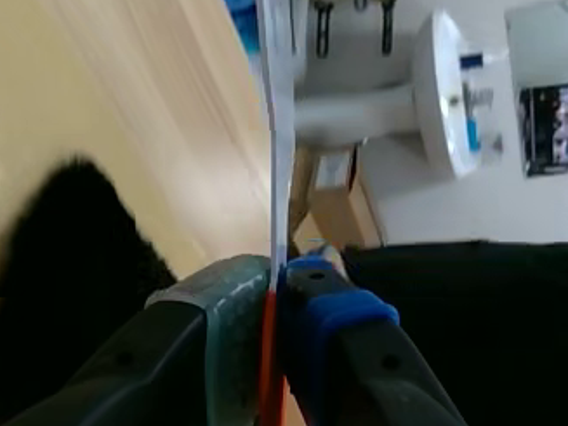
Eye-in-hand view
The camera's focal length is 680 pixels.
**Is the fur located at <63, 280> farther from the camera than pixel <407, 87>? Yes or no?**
no

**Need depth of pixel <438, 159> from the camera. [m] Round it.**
about 2.19 m

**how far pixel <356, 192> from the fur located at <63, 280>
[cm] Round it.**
about 211 cm

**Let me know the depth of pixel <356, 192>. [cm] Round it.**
about 227 cm

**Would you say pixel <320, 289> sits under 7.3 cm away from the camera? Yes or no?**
no

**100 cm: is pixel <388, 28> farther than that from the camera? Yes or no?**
yes

